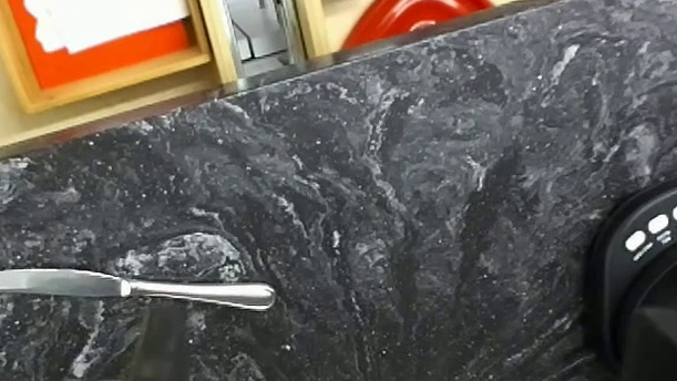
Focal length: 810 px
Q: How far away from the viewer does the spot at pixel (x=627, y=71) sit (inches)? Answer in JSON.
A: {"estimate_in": 25.2}
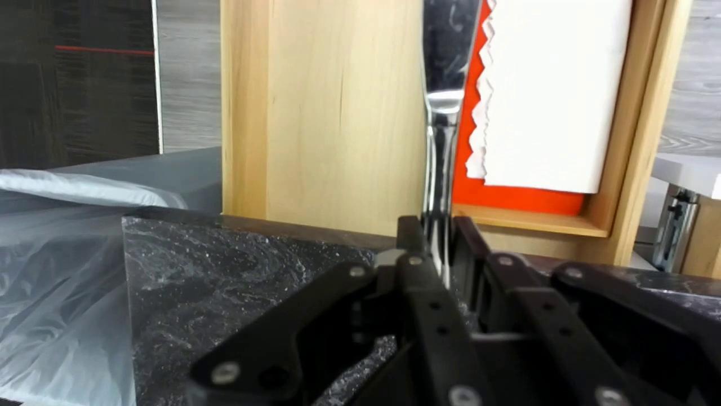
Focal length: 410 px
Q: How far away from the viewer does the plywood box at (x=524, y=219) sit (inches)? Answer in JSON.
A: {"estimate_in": 15.9}
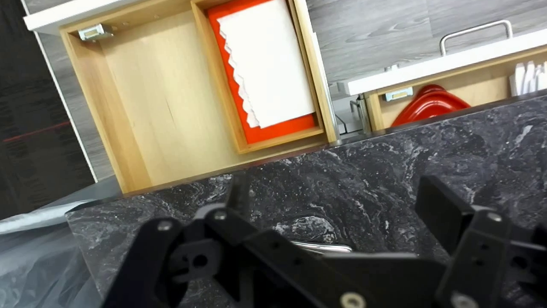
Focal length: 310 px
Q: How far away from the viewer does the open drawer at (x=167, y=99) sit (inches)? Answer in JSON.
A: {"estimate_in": 23.1}
